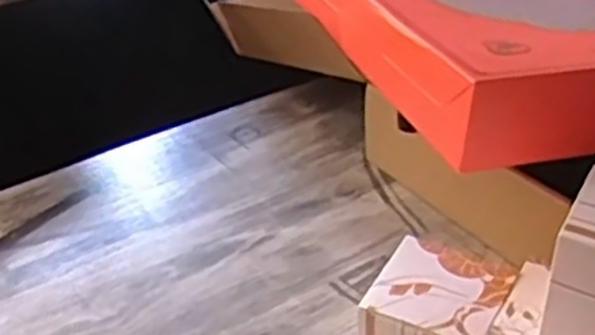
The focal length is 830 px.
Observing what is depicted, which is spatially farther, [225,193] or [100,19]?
[100,19]

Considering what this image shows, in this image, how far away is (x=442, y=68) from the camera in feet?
1.91

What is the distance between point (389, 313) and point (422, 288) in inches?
1.33

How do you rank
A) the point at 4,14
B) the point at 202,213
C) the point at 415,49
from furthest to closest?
the point at 4,14
the point at 202,213
the point at 415,49

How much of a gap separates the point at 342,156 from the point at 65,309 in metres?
0.31

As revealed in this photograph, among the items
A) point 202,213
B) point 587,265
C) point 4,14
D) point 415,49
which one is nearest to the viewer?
point 587,265

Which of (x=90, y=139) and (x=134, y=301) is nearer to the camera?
(x=134, y=301)

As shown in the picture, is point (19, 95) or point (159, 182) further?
point (19, 95)

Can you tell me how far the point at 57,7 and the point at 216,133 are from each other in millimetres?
444

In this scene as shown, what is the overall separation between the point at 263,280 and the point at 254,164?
0.17 metres

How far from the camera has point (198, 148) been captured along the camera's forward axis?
0.84m

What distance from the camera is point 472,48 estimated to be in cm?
59.2

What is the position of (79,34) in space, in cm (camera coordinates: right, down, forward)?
(-31.7, -19.3, 119.2)

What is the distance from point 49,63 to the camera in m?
1.21

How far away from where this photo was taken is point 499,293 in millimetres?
570

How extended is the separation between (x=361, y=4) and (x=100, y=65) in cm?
62.9

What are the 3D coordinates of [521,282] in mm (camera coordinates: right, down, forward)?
(156, 80, 578)

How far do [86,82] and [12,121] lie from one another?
0.13m

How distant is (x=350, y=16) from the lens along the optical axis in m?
0.72

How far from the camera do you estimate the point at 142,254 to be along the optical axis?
0.70 m

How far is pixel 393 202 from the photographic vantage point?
2.472 ft

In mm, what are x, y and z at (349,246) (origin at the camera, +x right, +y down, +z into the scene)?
(44, 67, 704)

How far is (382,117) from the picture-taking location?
2.407ft
